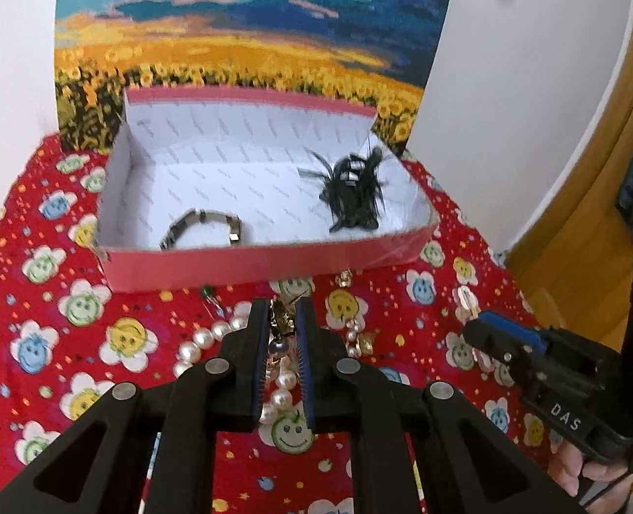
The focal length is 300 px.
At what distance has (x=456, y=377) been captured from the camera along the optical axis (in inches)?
8.78

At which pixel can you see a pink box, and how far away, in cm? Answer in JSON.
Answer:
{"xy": [262, 262], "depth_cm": 20.7}

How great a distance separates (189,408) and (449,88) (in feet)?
1.928

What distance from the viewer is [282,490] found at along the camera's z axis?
140mm

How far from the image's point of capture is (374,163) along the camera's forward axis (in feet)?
0.867

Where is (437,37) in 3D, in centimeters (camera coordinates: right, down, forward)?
(19.0, -31.2, 33.1)

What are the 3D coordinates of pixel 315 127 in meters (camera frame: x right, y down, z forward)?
(0.001, -0.147, 0.322)

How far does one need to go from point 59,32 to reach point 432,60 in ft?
1.620

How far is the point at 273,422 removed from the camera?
16.7cm

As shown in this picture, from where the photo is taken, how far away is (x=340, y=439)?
0.559ft

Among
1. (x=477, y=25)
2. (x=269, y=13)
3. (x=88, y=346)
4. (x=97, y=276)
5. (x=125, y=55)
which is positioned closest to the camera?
(x=88, y=346)

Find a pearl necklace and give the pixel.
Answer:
[203, 338]

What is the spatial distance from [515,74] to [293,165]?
22.59 inches

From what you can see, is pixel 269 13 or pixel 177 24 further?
pixel 269 13

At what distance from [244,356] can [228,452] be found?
0.108 meters

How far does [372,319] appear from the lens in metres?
0.243

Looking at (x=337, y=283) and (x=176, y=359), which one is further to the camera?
(x=337, y=283)

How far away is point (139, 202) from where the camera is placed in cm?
24.3

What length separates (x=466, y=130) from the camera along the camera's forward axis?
0.548m
